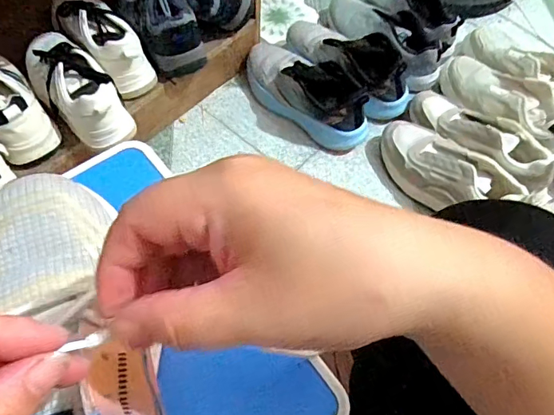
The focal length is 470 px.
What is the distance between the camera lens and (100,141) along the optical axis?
0.716m

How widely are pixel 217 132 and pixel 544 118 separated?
60.7 cm

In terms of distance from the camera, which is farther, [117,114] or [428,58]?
[428,58]

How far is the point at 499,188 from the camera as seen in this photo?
2.484 ft

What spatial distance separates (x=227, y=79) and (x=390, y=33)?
340 millimetres

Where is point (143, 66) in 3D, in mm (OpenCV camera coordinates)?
(-219, -231, 772)

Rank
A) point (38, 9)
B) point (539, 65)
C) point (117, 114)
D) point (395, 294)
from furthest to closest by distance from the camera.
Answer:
1. point (38, 9)
2. point (539, 65)
3. point (117, 114)
4. point (395, 294)

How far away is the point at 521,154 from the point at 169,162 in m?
0.616

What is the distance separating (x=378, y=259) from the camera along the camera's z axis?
144mm

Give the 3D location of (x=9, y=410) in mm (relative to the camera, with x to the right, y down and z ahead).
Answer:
(-82, 63, 145)

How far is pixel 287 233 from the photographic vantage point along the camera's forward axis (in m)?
0.142

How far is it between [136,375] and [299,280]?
107 mm

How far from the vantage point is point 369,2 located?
1040 mm

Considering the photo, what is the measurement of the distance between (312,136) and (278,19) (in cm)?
33.6

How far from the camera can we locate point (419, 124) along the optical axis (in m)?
0.884

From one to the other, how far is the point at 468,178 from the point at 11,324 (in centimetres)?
72.3

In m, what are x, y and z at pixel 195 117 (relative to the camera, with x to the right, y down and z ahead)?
(-0.159, -0.174, 0.915)

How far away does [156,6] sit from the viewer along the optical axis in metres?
0.768

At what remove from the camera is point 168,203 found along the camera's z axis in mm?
151

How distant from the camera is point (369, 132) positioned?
89.8cm

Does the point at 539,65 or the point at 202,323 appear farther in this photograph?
the point at 539,65

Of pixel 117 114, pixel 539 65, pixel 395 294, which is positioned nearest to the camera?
pixel 395 294

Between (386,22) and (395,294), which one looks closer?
(395,294)
